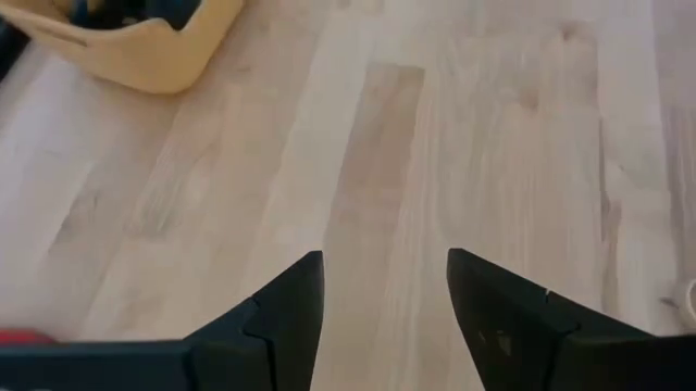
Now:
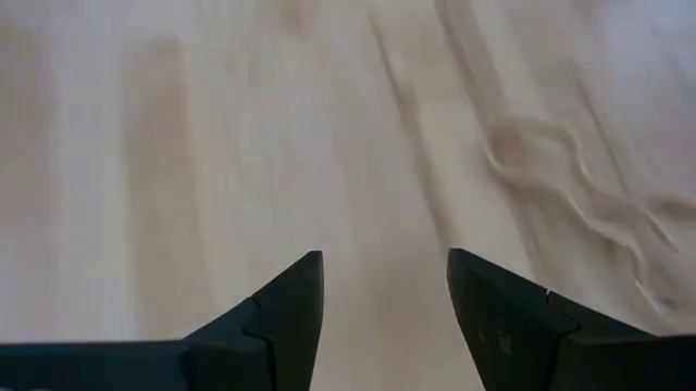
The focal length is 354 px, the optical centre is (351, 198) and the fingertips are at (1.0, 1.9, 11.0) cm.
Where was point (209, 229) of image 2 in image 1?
[399, 246]
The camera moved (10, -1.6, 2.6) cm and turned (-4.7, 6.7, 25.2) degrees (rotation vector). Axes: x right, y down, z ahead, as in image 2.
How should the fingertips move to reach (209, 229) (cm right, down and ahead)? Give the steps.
Same point in image 1: (399, 246)
Lens distortion: small
Without the rotation = (399, 246) rotated by (4.7, -6.7, -25.2) degrees = (368, 202)
Parallax in x = 368 − 209 = 159 px
Pixels from centre = 368 − 351 = 17 px
Depth = (focal length × move right − pixels from centre × move ahead) ÷ parallax = (354 × 10 − 17 × 2.6) ÷ 159 = (3540 − 44.2) ÷ 159 = 3495.8 ÷ 159 = 22.0 cm
Right of the camera = (x − centre x) × depth ÷ focal length = (209 − 351) × 22.0 ÷ 354 = -8.8 cm
Down from the camera = (y − centre y) × depth ÷ focal length = (229 − 198) × 22.0 ÷ 354 = 1.9 cm
From the fingertips = (right, down, depth) − fingertips = (-8.8, 1.9, 22.0) − (1.0, 1.9, 11.0) = (-9.8, 0.0, 11.0) cm
If I closed now, would that point be between the fingertips? no
